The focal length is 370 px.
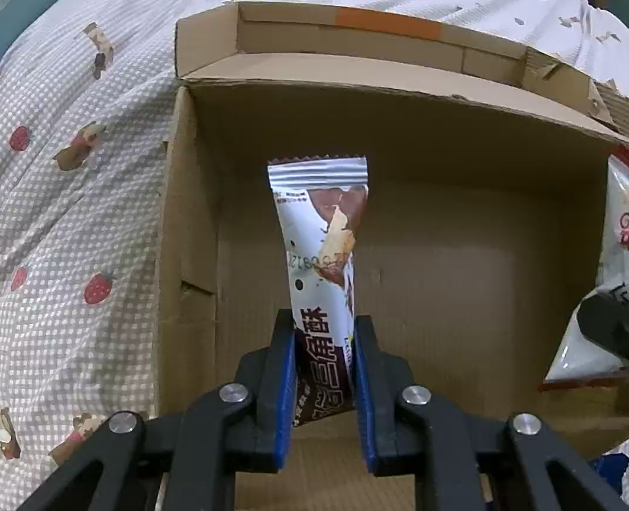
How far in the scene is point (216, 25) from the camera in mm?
190

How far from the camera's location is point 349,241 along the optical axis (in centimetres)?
9.8

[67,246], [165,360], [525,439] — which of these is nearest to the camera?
[525,439]

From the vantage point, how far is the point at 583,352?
0.14 meters

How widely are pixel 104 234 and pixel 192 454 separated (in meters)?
0.24

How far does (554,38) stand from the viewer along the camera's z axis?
0.44m

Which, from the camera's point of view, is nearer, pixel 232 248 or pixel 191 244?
pixel 191 244

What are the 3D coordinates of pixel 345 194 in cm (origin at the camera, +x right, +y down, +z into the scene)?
(0.9, -1.7, 9.9)

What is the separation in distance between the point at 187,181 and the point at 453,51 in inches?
10.94

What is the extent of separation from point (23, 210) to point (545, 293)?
1.421 feet

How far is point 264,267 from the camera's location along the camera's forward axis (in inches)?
8.95

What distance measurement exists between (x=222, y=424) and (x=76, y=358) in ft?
0.65

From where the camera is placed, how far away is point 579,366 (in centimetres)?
13.9

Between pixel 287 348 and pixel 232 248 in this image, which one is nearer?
pixel 287 348

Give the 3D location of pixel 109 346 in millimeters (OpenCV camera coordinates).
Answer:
(-138, 63, 213)

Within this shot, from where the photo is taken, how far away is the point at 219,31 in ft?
0.66

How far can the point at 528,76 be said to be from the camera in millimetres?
284

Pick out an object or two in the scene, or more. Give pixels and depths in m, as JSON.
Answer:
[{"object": "slim wafer packet", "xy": [320, 237], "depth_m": 0.096}, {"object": "empty cardboard box", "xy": [438, 267], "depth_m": 0.237}]
